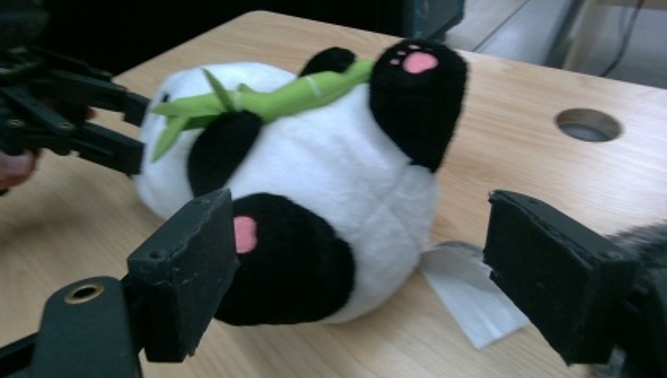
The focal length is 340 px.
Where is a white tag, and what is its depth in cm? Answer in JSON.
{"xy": [472, 303], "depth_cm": 20.2}
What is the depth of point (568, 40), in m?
1.42
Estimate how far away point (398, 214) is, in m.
0.17
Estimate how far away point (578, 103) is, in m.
0.32
